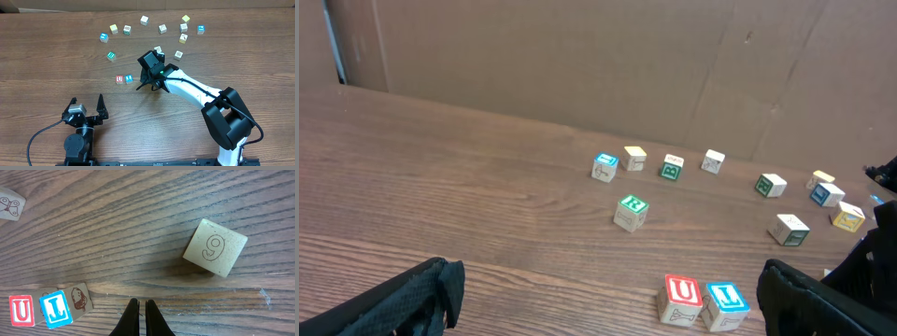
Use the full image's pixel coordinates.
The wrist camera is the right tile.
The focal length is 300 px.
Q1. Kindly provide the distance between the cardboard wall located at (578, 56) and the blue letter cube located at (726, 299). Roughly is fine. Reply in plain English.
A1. Roughly 462 millimeters in a straight line.

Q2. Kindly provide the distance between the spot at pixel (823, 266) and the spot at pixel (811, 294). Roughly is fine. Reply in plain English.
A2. Roughly 395 millimeters in a straight line.

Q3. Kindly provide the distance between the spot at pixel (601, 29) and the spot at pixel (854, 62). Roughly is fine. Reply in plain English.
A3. Roughly 443 millimeters in a straight line.

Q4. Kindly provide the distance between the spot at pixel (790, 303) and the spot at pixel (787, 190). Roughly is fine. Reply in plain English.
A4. Roughly 545 millimeters in a straight line.

